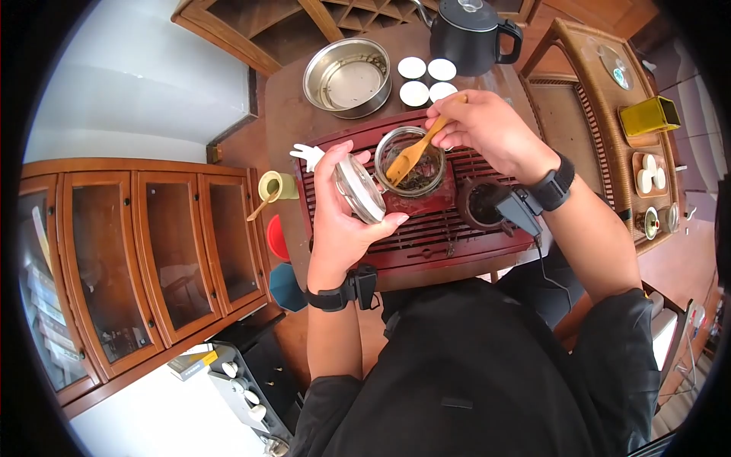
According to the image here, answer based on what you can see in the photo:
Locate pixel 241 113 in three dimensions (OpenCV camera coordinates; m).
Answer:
(-0.817, -0.726, 1.114)

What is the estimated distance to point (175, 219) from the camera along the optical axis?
990 millimetres

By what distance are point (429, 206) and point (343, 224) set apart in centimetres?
18.2

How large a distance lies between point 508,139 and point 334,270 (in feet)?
0.79

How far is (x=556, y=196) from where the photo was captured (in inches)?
6.94

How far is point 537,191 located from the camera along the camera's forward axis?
19.3 centimetres

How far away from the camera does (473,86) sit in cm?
38.6

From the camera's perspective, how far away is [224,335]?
1003mm

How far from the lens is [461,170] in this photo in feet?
1.19

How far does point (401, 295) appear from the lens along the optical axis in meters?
0.55

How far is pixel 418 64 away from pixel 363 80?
0.374 feet

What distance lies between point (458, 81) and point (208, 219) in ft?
3.63

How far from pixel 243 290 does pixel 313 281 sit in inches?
46.48

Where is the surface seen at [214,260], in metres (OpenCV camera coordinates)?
(-0.758, 0.127, 0.905)

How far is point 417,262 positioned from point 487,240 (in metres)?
0.13

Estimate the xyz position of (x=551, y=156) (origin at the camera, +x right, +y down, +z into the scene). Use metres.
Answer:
(0.171, -0.075, 0.173)

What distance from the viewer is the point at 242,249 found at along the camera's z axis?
47.27 inches

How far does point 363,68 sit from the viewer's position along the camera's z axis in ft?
1.30
